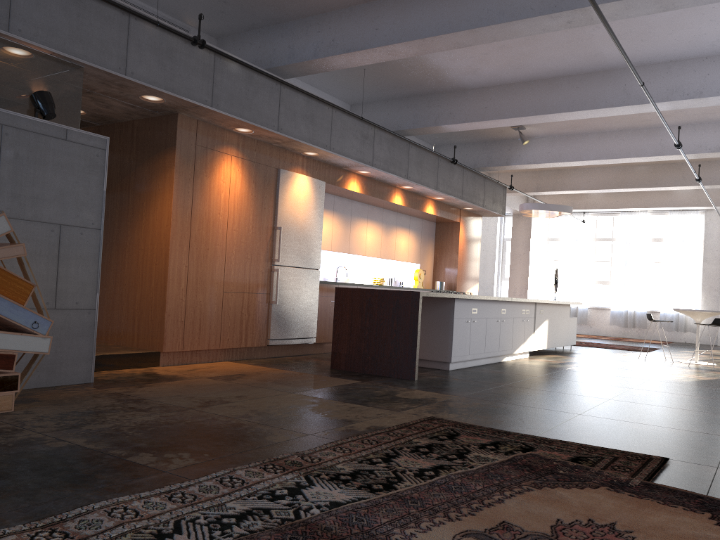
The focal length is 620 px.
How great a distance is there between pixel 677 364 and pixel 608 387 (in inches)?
165

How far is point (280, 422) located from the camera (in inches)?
167

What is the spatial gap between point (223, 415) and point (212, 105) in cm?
349

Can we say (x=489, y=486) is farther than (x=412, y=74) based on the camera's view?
No

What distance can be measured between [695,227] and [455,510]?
57.5 feet

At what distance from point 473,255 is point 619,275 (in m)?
7.58

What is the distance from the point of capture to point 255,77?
6.92 meters

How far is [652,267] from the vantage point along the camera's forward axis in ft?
60.4

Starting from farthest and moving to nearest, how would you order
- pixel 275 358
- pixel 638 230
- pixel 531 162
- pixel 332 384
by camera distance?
1. pixel 638 230
2. pixel 531 162
3. pixel 275 358
4. pixel 332 384

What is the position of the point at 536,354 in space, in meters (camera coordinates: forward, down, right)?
(10.86, 1.24, 2.61)

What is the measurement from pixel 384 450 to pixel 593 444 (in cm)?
148

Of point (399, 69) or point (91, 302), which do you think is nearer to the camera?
point (91, 302)

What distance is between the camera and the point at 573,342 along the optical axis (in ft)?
40.5

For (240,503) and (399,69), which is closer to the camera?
(240,503)

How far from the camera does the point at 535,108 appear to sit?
8.54 meters

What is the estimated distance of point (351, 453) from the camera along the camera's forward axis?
11.4 ft

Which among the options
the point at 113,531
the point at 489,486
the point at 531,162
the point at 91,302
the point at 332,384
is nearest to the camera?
the point at 113,531

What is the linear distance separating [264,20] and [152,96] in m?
1.81

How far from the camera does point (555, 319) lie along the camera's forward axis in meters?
11.3

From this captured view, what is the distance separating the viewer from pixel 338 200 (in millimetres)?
10022

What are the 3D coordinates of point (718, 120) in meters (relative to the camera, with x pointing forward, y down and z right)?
(9.91, -2.59, 5.29)

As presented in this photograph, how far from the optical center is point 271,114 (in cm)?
716

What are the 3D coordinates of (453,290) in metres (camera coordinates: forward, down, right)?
(12.61, 0.13, 1.35)
